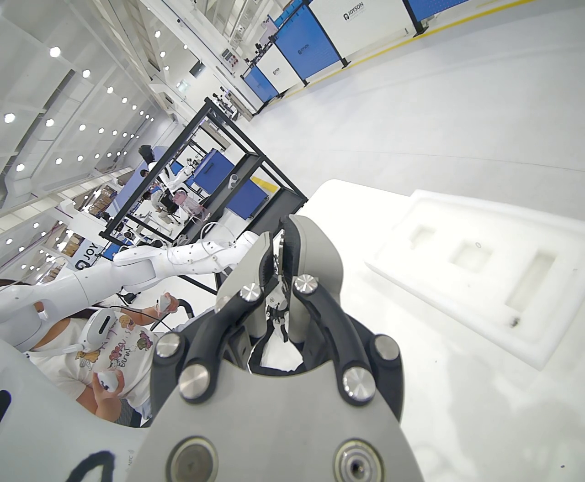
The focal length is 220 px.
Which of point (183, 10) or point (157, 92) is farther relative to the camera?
point (157, 92)

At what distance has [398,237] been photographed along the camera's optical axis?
456 mm

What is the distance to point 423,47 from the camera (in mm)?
2216

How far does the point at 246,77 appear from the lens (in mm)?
5547

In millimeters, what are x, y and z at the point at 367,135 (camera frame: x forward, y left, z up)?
(1978, -770, 887)

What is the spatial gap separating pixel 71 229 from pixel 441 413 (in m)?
7.035

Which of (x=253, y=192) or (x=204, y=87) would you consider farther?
(x=204, y=87)

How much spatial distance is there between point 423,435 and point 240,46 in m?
7.291

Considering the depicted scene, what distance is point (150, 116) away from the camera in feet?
19.202

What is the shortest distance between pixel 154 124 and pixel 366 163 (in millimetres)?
6382

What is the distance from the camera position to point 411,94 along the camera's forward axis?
1.877 m

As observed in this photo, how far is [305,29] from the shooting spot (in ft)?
11.646

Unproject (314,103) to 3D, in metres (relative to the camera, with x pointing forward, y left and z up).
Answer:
(3.659, -0.519, 2.186)

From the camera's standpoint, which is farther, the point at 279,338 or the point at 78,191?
the point at 78,191

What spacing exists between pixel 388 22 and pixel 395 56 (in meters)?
0.662

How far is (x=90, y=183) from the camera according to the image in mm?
5479

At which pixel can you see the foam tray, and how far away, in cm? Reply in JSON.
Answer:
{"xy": [480, 273], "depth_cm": 32.2}

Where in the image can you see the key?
[278,267]

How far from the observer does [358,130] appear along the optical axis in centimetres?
213.4
